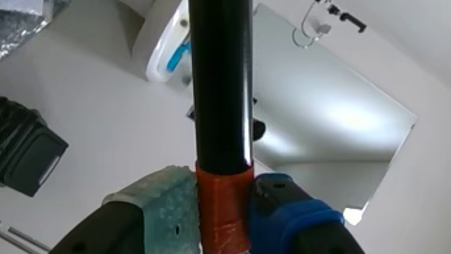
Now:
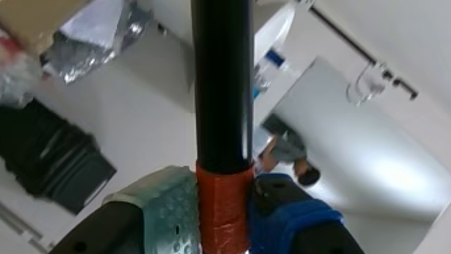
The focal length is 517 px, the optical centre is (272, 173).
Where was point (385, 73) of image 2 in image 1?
[332, 8]
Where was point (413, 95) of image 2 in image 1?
[361, 28]
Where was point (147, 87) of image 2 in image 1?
[87, 54]
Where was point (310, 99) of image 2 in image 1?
[257, 47]
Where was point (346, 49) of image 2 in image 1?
out of view
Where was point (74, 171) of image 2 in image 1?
[22, 151]
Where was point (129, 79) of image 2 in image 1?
[66, 48]
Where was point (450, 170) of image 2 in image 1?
[403, 103]
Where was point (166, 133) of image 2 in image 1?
[114, 100]
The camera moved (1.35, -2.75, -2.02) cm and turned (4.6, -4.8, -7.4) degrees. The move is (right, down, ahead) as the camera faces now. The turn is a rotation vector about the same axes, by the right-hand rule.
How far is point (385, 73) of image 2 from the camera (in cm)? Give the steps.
Match in image 1: (332, 8)
Lens distortion: small
With the camera's turn undone = (332, 8) rotated by (-4.6, 4.8, 7.4) degrees = (393, 62)
Parallax in y = 62 - 73 = -11 px
Pixels from centre = 62 - 173 = -111 px
Depth = (focal length * move down - pixels from centre * move ahead) / parallax = (517 * (-2.75) - (-111) * (-2.02)) / (-11) = (-1421.75 - 224.22) / (-11) = -1645.97 / (-11) = 149.6 cm
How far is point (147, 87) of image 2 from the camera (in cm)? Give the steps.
Match in image 1: (87, 54)
Lens distortion: small
With the camera's turn undone = (87, 54) rotated by (-4.6, 4.8, 7.4) degrees = (150, 80)
Parallax in y = 80 - 87 = -7 px, too small to triangulate
Depth ≈ 220.5 cm
